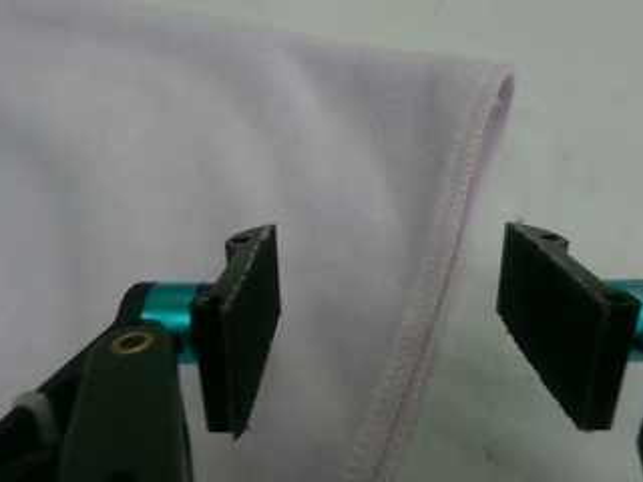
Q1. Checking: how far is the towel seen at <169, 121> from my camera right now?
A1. 17 cm.

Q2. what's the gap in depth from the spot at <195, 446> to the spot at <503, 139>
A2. 4 cm.

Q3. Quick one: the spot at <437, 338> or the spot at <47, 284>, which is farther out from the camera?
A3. The spot at <47, 284>.

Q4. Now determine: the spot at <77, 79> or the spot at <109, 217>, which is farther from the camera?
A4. The spot at <77, 79>.

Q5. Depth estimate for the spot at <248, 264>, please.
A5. 8 cm.

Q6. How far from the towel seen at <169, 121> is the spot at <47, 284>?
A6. 7 cm.

